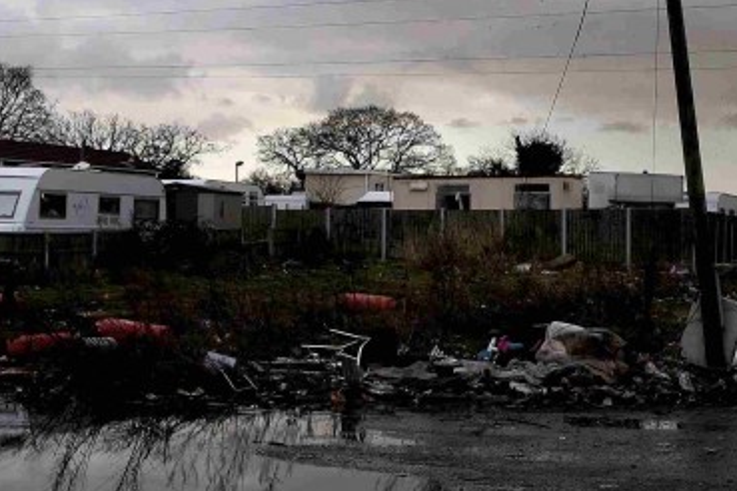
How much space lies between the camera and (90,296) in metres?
23.6

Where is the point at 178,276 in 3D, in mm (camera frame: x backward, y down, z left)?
(-29063, 707, 4344)

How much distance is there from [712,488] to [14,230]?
76.6 ft

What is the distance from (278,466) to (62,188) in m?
23.1

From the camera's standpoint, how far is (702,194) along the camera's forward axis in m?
14.4

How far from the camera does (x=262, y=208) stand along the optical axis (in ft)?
142

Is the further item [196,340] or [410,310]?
[410,310]

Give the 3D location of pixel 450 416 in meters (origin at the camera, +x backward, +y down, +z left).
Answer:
(-11.40, 1.50, -0.72)

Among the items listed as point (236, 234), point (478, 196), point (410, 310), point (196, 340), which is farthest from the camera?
point (478, 196)

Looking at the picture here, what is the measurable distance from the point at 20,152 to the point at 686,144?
57.0 metres

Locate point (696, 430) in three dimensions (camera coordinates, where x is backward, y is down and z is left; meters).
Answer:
(-10.84, 1.52, -2.71)

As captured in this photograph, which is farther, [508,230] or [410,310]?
[508,230]

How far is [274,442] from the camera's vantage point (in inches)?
384

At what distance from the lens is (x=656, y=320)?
19.0m

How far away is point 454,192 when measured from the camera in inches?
2325

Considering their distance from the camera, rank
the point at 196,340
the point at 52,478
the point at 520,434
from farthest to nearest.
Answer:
the point at 196,340, the point at 520,434, the point at 52,478

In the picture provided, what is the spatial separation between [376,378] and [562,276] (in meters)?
9.34

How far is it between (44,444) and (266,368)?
13.6 feet

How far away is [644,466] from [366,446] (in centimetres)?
202

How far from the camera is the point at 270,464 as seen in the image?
8.80 metres

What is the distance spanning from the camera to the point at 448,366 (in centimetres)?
1346

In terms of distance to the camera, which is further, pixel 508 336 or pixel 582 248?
pixel 582 248

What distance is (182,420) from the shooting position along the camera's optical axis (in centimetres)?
1074
